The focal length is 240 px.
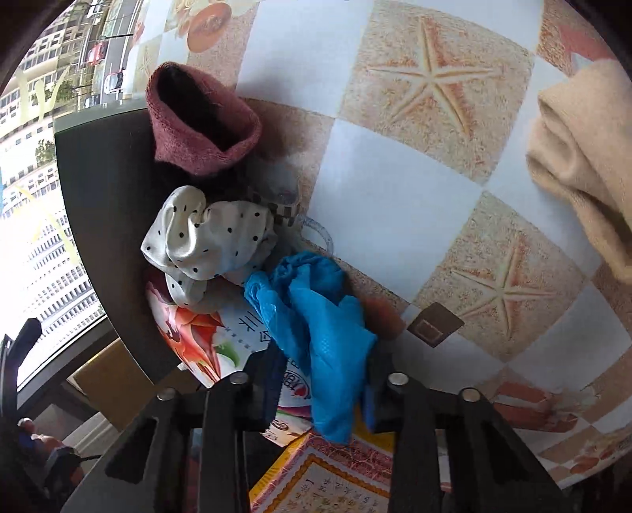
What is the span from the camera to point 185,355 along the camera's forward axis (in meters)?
0.141

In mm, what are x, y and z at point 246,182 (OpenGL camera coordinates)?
(-39, 48, -122)

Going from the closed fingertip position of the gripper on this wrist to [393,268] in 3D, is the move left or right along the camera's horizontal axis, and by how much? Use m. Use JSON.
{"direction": "right", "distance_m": 0.031}

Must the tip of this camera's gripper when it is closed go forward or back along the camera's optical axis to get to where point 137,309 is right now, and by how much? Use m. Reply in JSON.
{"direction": "forward", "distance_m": 0.030}

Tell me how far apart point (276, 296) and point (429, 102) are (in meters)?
0.097

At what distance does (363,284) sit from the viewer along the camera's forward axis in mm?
113

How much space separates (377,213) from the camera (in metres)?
0.093

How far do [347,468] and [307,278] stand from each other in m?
0.103

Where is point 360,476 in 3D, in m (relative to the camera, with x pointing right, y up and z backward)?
(0.022, -0.109, -0.093)

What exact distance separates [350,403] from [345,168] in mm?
91

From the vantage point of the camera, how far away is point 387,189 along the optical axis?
3.39 inches

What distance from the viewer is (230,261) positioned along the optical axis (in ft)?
0.372

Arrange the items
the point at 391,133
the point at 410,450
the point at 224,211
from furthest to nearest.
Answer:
1. the point at 224,211
2. the point at 391,133
3. the point at 410,450

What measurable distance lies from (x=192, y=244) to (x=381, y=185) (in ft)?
0.274

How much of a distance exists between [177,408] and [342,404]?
0.060 meters

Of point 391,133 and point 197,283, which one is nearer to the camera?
point 391,133

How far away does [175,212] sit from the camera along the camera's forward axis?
0.310ft

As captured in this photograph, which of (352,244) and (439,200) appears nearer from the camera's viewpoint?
(439,200)

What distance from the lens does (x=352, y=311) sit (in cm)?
10.3

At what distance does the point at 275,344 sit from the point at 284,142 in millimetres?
91

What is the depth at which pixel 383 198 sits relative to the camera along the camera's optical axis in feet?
0.291

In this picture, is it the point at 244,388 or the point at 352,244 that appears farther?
the point at 352,244

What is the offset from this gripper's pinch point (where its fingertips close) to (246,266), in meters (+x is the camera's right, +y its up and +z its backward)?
(-0.041, 0.038, 0.000)

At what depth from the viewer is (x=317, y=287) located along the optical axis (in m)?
0.109

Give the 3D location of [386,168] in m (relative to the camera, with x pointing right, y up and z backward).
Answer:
(0.025, 0.038, -0.082)

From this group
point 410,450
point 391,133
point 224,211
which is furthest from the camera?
point 224,211

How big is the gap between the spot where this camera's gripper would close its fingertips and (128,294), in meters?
0.149
